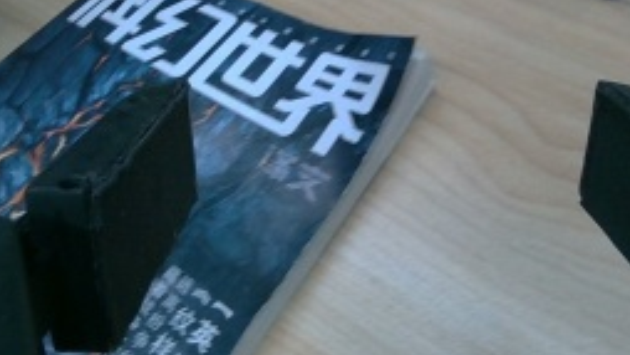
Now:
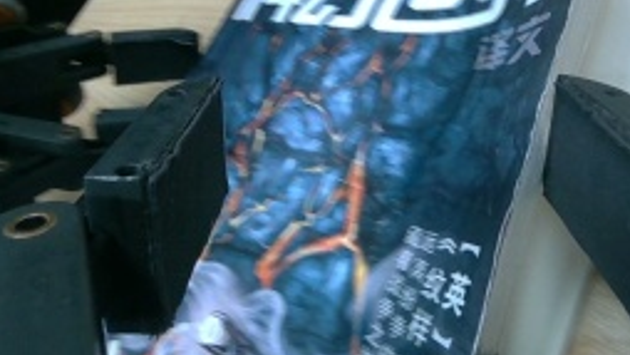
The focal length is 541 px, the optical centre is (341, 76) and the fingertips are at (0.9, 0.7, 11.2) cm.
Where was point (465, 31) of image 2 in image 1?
[257, 125]
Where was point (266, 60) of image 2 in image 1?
[89, 75]
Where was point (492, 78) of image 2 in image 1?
[270, 186]
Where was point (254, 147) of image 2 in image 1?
[53, 152]
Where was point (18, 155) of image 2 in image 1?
out of view
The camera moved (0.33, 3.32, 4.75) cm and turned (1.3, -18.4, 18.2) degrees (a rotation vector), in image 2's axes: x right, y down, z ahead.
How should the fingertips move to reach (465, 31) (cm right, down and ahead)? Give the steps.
In image 1: (257, 125)
Lens distortion: small
With the camera's turn undone = (257, 125) rotated by (-1.3, 18.4, -18.2) degrees = (451, 134)
Shift in y = 134 − 31 = 103 px
Pixels from centre = 134 − 76 = 58 px
Depth = (focal length × move down − pixels from centre × move ahead) / shift = (541 × 3.32 − 58 × 4.75) / 103 = (1796.12 − 275.5) / 103 = 1520.62 / 103 = 14.8 cm
Right of the camera = (x − centre x) × depth / focal length = (465 − 341) × 14.8 / 541 = 3.4 cm
Down from the camera = (y − centre y) × depth / focal length = (31 − 76) × 14.8 / 541 = -1.2 cm
From the fingertips = (right, down, depth) − fingertips = (3.4, -1.2, 14.8) − (0.9, 0.7, 11.2) = (2.5, -1.9, 3.6) cm
Would closing now pinch that exact spot? no
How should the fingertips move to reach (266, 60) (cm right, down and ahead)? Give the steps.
In image 1: (89, 75)
Lens distortion: small
With the camera's turn undone = (89, 75) rotated by (-1.3, 18.4, -18.2) degrees = (289, 133)
Shift in y = 133 − 60 = 73 px
Pixels from centre = 133 − 76 = 57 px
Depth = (focal length × move down − pixels from centre × move ahead) / shift = (541 × 3.32 − 57 × 4.75) / 73 = (1796.12 − 270.75) / 73 = 1525.37 / 73 = 20.9 cm
Right of the camera = (x − centre x) × depth / focal length = (266 − 341) × 20.9 / 541 = -2.9 cm
Down from the camera = (y − centre y) × depth / focal length = (60 − 76) × 20.9 / 541 = -0.6 cm
From the fingertips = (right, down, depth) − fingertips = (-2.9, -0.6, 20.9) − (0.9, 0.7, 11.2) = (-3.8, -1.3, 9.7) cm
Would closing now pinch that exact spot? no
